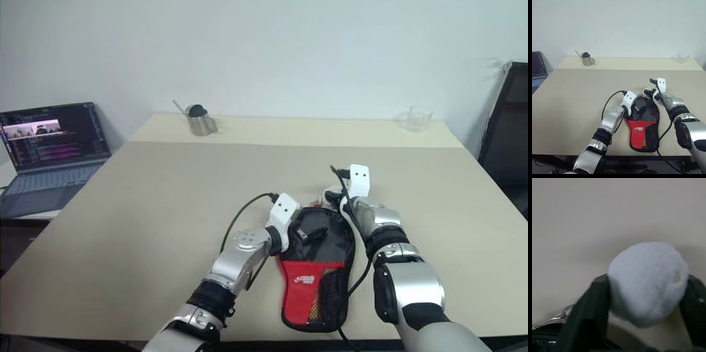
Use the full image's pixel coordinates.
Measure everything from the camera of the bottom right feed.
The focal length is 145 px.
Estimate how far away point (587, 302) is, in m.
0.067
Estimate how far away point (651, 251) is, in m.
0.080
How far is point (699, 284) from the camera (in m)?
0.074
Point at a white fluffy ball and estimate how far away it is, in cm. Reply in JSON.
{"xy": [646, 280], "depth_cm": 7.2}
